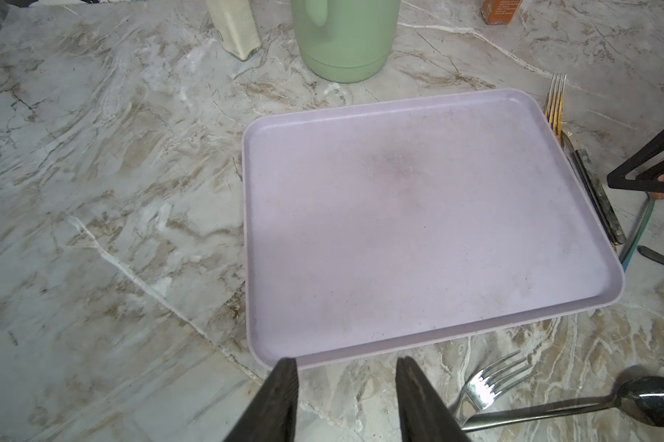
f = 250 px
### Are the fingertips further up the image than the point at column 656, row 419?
yes

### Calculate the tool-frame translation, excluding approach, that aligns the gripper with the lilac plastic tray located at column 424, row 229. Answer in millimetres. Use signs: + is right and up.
[81, -37]

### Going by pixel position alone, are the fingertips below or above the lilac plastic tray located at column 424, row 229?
below

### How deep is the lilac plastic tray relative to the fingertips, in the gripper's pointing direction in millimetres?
178

